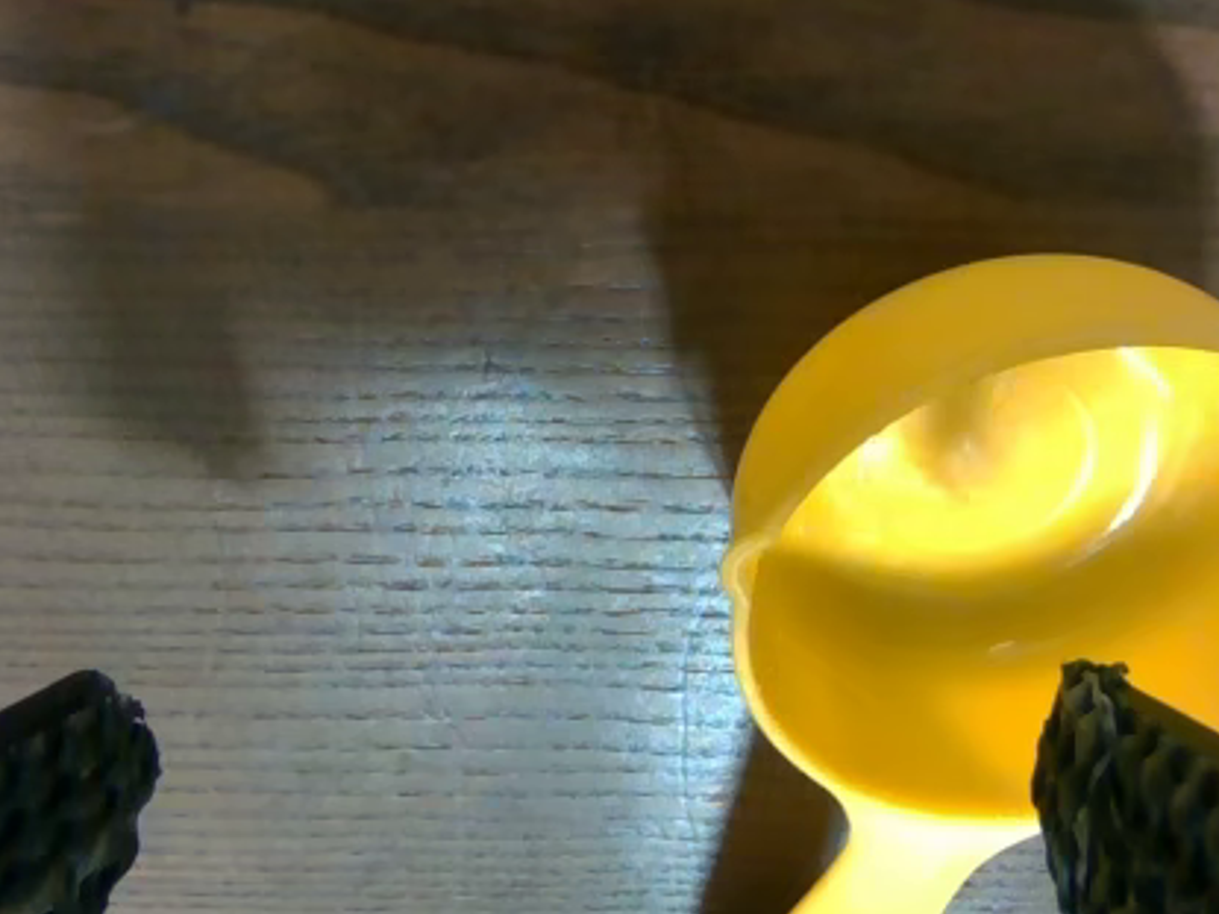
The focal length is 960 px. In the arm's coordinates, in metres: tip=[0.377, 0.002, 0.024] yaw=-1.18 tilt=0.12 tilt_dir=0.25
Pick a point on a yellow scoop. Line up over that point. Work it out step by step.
Yellow scoop: at (1058, 474)
Spot straight below the gripper: (592, 563)
Error right in the image ~ 0.057 m
Error up in the image ~ 0.017 m
Image right, in the arm's axes = (cos(yaw), sin(yaw)) = (cos(-1.18), sin(-1.18)) = (0.381, -0.925)
Image up, in the arm's axes = (-sin(yaw), cos(yaw)) = (0.925, 0.381)
Move = error right * image right + error up * image up = 0.057 * (0.381, -0.925) + 0.017 * (0.925, 0.381) = (0.037, -0.046) m
Target = tip + move = (0.377, 0.002) + (0.037, -0.046) = (0.414, -0.044) m
Length of the move = sqrt(0.037**2 + (-0.046)**2) = 0.059 m
Lined up before moving (within 0.02 m)? 0.059 >= 0.02, so no
